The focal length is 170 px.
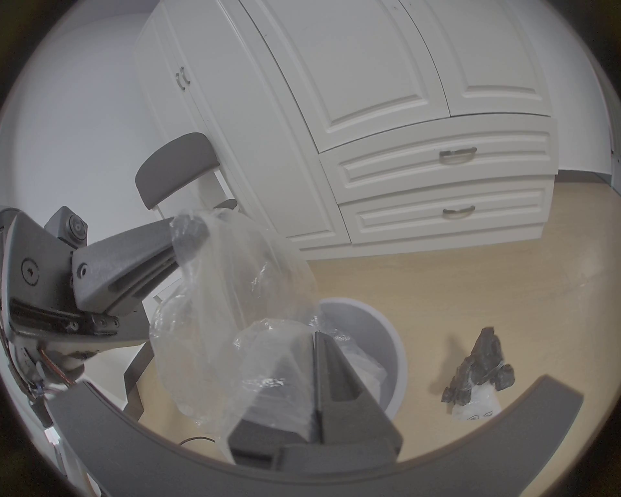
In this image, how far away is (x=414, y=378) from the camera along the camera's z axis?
0.920 ft

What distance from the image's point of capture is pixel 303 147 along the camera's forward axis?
1.613ft

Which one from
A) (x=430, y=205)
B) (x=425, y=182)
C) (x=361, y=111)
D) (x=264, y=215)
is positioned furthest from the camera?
(x=264, y=215)

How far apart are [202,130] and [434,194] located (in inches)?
36.38

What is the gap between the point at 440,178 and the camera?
1.254 feet

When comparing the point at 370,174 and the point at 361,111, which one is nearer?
the point at 361,111

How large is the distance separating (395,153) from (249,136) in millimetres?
494

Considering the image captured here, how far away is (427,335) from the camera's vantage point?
344 mm

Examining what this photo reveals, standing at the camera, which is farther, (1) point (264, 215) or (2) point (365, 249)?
(1) point (264, 215)

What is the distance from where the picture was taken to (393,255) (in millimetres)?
630

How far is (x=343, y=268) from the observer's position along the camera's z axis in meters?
0.697

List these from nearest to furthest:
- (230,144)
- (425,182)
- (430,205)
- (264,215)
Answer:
1. (425,182)
2. (430,205)
3. (230,144)
4. (264,215)

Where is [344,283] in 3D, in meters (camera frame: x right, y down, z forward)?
(0.131, 0.129, 0.625)

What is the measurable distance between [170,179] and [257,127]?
420 millimetres

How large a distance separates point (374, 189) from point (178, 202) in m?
1.135

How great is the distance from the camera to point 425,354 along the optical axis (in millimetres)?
309

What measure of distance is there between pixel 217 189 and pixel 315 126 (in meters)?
0.571

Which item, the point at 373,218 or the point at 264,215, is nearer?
the point at 373,218

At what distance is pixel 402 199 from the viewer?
0.478 metres

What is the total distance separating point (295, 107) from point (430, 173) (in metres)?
0.439

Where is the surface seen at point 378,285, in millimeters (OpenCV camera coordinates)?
(237, 125, 547)

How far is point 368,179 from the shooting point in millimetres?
478

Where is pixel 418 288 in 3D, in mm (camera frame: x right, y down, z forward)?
(340, 123, 464)
